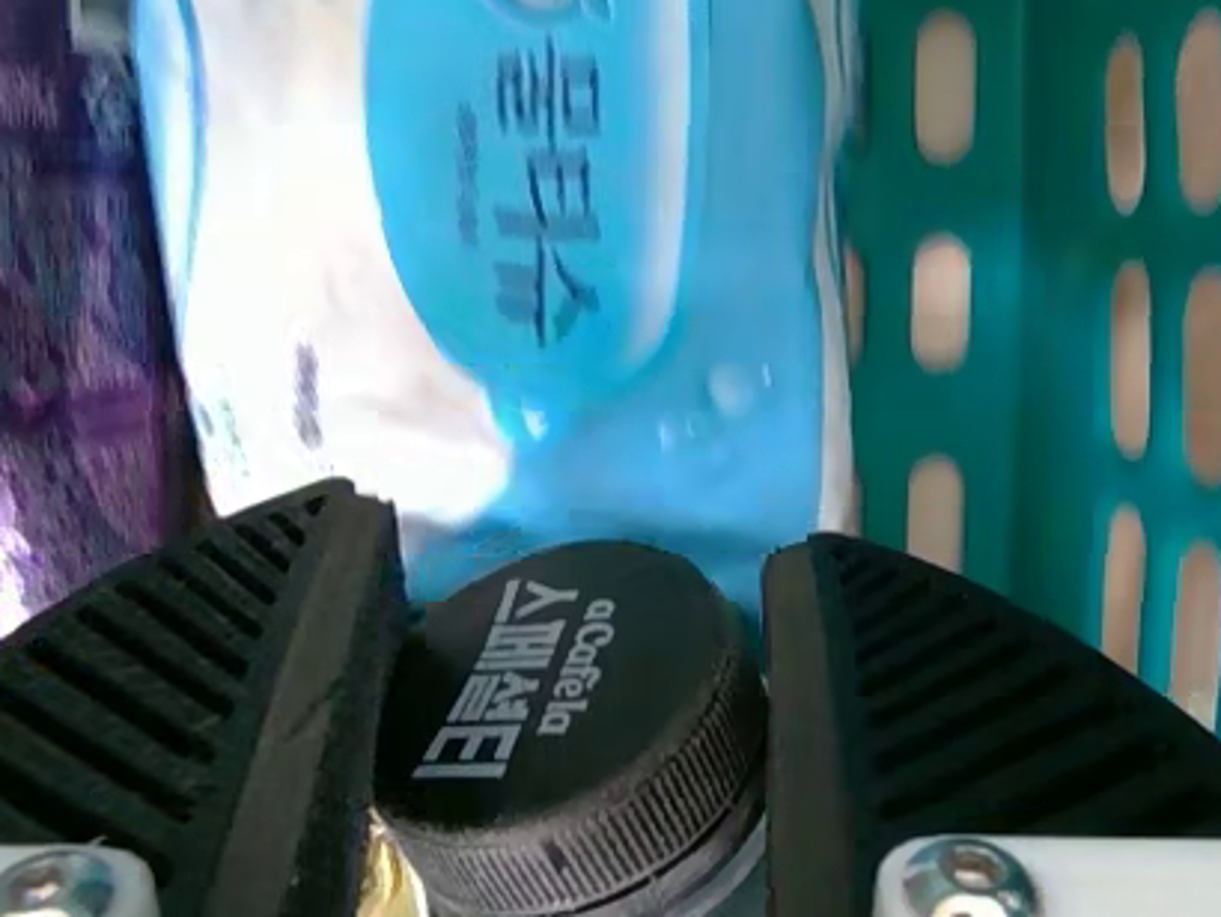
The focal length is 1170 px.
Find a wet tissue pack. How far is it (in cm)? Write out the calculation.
Pixel: (495, 13)
Opposite edges: (150, 161), (829, 177)
Apparent span = sqrt((829 - 150)^2 + (177 - 161)^2) = 679 px
Real span: about 9.1 cm
Distance = focal length * real span / apparent span = 1170 * 9.1 / 679 = 15.7 cm
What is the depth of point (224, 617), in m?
0.105
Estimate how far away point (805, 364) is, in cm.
16.1
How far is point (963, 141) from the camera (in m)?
0.193
